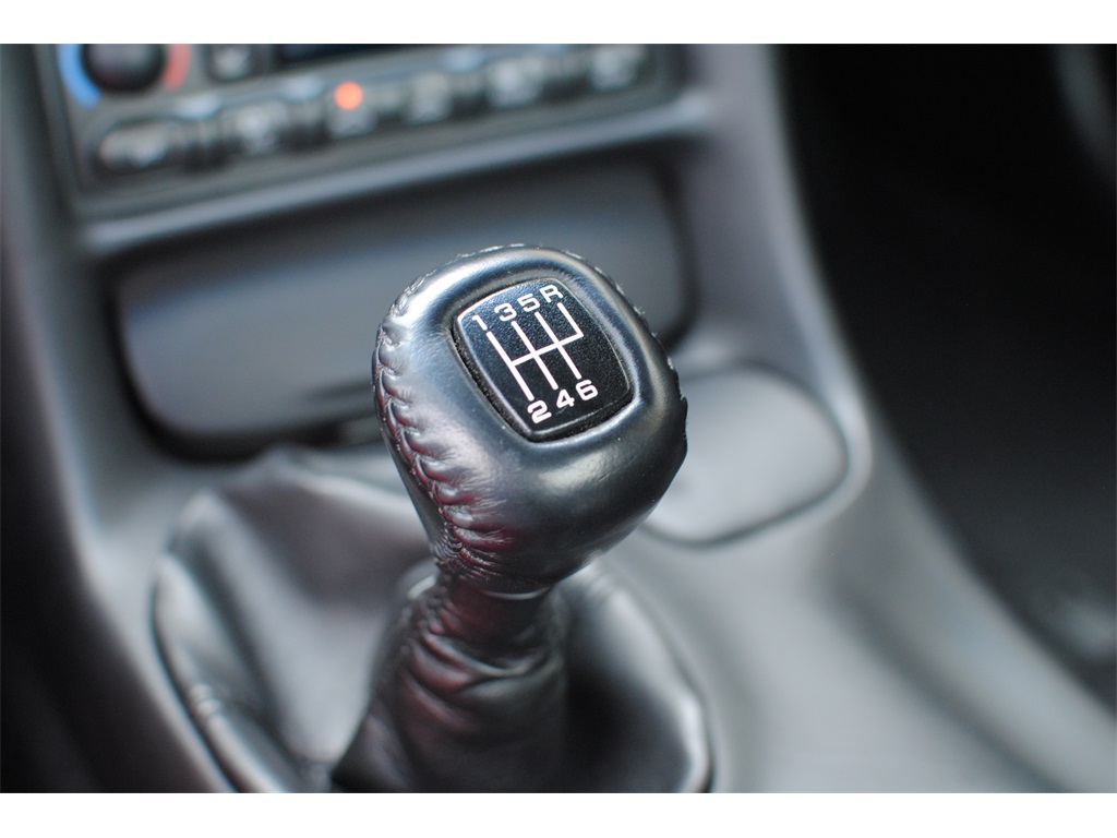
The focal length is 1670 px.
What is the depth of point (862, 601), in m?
0.446
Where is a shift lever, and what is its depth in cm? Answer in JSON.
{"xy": [508, 505], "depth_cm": 31.0}
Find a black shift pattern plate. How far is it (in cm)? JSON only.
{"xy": [542, 360], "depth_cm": 31.9}
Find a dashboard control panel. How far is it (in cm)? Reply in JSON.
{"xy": [322, 102], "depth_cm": 47.2}
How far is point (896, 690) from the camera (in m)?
0.425
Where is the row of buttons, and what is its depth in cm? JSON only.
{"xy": [372, 107], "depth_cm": 47.7}
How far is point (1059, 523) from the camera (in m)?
0.467
